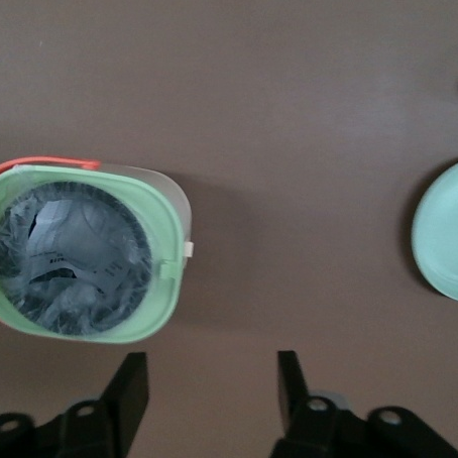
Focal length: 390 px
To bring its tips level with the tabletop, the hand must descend 14.1 in.
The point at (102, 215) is 7.2 in above the tabletop.
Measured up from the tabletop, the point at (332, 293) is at 0.0 in.
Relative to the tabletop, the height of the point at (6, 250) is 7.3 in.
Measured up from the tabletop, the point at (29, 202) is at 7.2 in.
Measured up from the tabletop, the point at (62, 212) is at 7.2 in.
